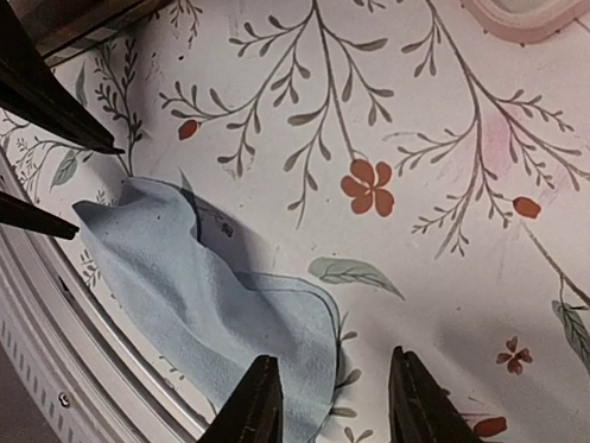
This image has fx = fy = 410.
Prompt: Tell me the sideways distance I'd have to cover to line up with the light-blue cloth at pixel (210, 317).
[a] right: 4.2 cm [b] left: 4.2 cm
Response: b

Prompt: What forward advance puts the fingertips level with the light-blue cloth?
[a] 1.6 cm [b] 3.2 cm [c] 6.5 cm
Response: b

